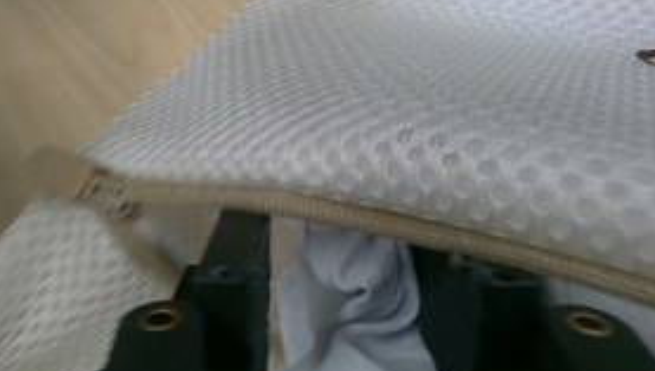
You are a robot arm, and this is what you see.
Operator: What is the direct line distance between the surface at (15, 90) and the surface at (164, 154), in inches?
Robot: 5.4in.
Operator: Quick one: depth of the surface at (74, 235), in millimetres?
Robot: 97mm.
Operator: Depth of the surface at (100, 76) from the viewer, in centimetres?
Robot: 19.7cm.
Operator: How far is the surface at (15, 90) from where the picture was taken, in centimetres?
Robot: 19.0cm.
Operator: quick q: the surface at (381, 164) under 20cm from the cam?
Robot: Yes.
